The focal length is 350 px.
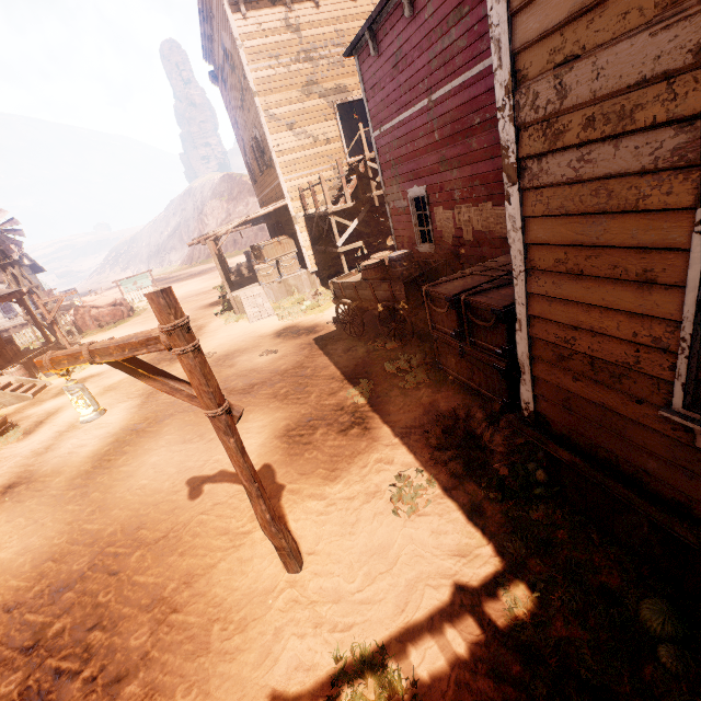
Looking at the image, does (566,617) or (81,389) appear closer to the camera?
(566,617)

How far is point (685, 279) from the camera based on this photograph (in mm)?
1965

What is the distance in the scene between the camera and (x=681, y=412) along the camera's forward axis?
87.1 inches

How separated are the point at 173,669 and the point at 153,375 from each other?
115 inches

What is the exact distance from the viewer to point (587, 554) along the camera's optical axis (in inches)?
133

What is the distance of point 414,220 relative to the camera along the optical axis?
10023 mm

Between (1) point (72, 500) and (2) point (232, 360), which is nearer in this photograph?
(1) point (72, 500)

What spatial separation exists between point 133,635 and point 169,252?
249 feet

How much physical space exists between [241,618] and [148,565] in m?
1.82

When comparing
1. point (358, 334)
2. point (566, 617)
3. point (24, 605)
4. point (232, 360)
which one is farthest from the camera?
point (232, 360)

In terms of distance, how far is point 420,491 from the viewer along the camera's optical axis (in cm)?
457

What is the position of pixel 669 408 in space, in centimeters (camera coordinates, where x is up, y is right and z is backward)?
(-37, 207, -228)

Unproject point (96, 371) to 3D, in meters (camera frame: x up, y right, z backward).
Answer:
(-0.86, -10.25, -14.17)

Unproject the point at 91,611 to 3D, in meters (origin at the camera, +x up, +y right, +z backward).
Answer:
(-3.19, -3.17, -4.29)

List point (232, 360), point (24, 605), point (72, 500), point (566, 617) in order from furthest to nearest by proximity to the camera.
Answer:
1. point (232, 360)
2. point (72, 500)
3. point (24, 605)
4. point (566, 617)

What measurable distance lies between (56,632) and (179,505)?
1840 mm

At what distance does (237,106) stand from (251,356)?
49.3 ft

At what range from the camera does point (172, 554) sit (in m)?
4.73

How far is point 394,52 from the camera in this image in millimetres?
8086

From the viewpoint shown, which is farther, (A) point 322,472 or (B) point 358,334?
(B) point 358,334

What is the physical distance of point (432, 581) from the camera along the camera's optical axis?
355 cm

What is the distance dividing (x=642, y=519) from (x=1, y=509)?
404 inches

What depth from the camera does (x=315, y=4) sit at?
13.7 metres
